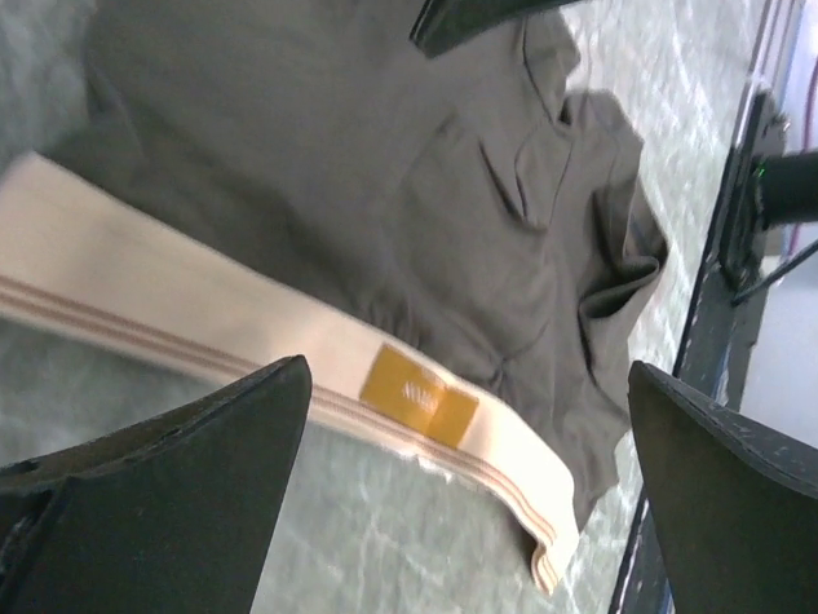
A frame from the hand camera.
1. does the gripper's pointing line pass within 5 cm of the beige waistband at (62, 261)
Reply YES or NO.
NO
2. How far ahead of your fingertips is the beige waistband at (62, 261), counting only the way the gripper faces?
Something like 1.8 cm.
